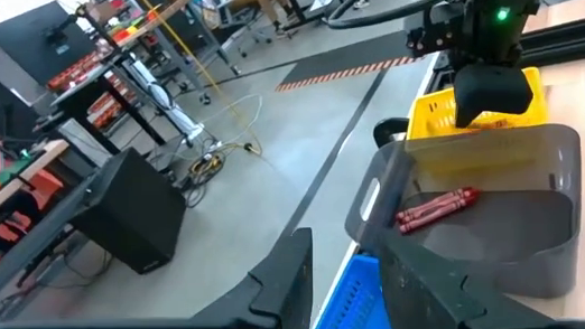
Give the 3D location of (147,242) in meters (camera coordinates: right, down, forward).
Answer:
(-0.834, 0.451, 2.122)

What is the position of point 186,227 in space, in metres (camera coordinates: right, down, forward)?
(-0.700, 0.423, 2.438)

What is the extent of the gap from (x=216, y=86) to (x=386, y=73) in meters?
2.28

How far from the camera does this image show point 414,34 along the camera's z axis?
1.164 ft

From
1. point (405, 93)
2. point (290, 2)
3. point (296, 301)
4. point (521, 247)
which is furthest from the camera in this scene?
point (290, 2)

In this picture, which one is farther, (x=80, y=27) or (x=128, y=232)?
(x=80, y=27)

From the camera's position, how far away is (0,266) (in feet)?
6.93

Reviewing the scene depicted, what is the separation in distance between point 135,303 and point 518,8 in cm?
231.3

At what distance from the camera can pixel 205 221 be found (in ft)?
7.77

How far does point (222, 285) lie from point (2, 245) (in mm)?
1532

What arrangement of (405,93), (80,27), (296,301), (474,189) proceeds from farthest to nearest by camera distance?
1. (80,27)
2. (405,93)
3. (474,189)
4. (296,301)

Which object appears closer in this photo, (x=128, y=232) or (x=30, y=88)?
(x=128, y=232)

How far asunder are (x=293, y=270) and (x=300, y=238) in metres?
0.02

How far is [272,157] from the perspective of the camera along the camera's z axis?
253.2 cm

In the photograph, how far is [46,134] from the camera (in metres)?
2.72

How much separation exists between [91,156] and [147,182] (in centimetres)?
110.2

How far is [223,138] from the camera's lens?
325.2 centimetres

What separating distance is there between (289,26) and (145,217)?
3141mm

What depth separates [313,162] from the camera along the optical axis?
2212 millimetres

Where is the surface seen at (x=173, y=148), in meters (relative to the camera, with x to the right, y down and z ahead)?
(-1.104, -0.147, 3.453)

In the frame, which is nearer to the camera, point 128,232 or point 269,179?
point 128,232

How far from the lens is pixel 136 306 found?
2083 millimetres

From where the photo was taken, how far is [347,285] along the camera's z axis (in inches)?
13.59
